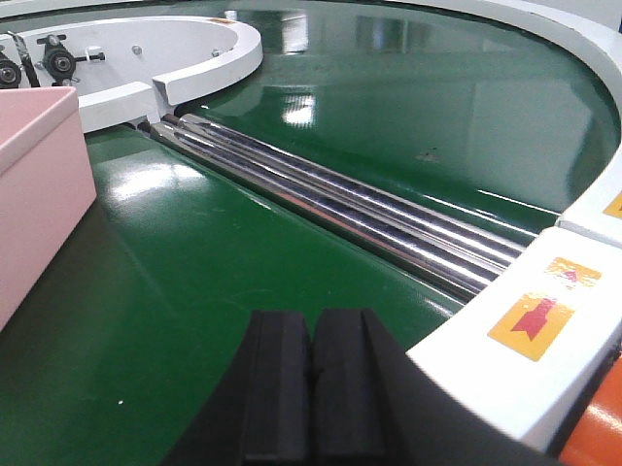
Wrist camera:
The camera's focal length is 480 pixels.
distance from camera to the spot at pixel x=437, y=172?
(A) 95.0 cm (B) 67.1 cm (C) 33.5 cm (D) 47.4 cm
(D)
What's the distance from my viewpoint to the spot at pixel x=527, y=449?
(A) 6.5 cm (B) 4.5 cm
(A)
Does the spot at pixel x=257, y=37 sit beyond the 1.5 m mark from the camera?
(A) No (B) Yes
(A)
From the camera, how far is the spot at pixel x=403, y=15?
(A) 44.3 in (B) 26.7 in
(A)
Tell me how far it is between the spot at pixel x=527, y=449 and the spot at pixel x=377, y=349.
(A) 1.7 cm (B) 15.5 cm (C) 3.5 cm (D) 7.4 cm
(C)
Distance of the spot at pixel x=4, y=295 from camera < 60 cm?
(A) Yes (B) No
(A)
